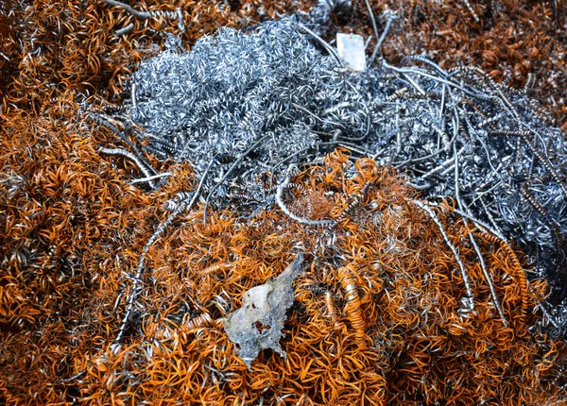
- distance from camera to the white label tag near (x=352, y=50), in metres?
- 1.656 m.
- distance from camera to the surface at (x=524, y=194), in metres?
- 1.439 m.
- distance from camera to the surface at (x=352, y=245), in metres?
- 1.274 m.
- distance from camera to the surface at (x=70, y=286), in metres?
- 1.288 m.
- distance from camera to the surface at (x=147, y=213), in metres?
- 1.323 m.
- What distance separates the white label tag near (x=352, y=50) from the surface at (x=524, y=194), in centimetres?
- 49.1 cm.
